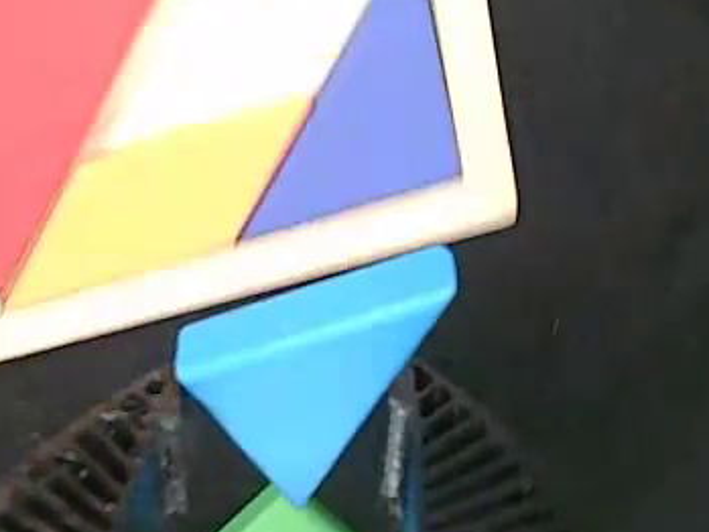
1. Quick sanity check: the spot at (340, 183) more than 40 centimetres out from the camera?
nope
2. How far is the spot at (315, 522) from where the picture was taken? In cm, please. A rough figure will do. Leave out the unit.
22
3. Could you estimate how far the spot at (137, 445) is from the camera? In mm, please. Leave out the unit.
112
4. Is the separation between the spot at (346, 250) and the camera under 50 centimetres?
yep
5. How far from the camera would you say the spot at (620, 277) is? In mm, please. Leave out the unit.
222
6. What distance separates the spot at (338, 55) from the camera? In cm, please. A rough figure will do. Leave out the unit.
19
